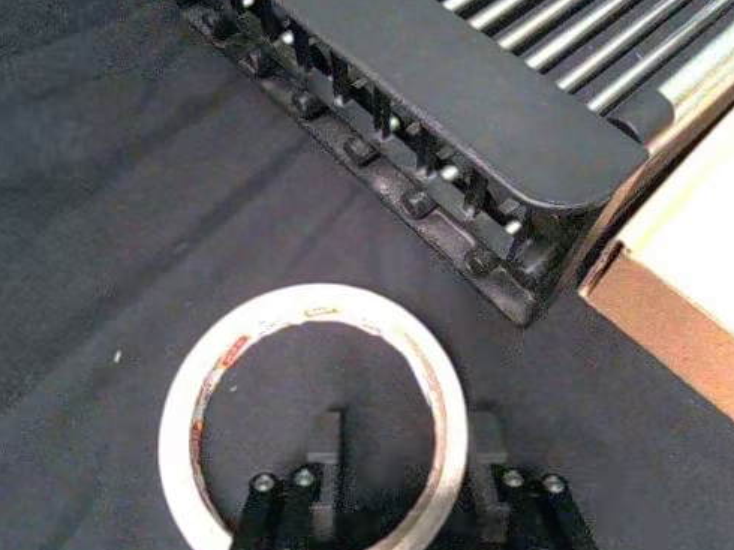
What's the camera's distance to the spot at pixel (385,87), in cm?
13.9 centimeters
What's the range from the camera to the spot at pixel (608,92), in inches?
9.2 inches
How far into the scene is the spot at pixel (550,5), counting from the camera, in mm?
256 millimeters
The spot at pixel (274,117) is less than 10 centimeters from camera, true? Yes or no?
no
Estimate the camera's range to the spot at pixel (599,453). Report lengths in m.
0.184 meters
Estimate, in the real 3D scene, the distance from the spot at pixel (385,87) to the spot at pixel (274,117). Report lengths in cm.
12.3 centimeters
